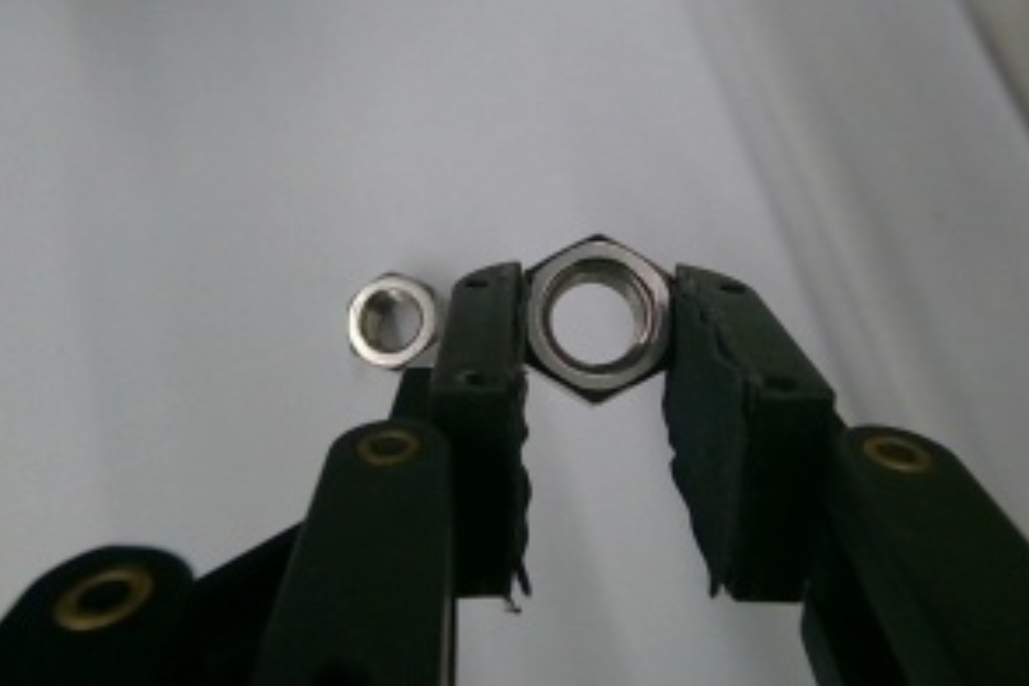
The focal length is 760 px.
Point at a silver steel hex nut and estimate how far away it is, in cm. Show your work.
Location: (393, 292)
Endpoints: (393, 274), (393, 365)
Span in pixels = 365 − 274 = 91 px
Real span ≈ 2.1 cm
Distance from the camera = focal length × real span ÷ span in pixels = 760 × 2.1 ÷ 91 = 17.5 cm
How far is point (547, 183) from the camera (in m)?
0.19
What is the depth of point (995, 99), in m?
0.18
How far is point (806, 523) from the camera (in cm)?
7.3
